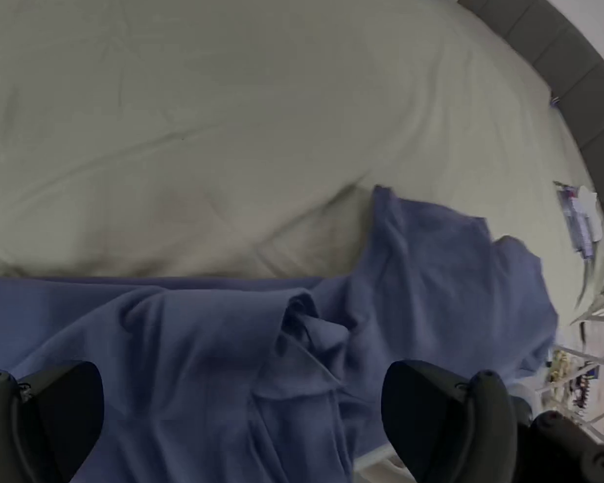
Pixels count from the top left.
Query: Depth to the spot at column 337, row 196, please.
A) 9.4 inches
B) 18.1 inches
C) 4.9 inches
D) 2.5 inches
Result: A
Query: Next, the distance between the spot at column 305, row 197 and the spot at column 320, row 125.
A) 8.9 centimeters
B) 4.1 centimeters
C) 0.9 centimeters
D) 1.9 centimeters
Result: A
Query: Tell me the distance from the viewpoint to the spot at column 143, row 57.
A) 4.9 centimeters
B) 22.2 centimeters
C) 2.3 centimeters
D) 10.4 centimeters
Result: B
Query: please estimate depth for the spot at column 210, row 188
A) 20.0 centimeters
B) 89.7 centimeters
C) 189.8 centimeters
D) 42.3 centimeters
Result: A
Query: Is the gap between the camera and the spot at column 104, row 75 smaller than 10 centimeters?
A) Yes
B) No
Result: B
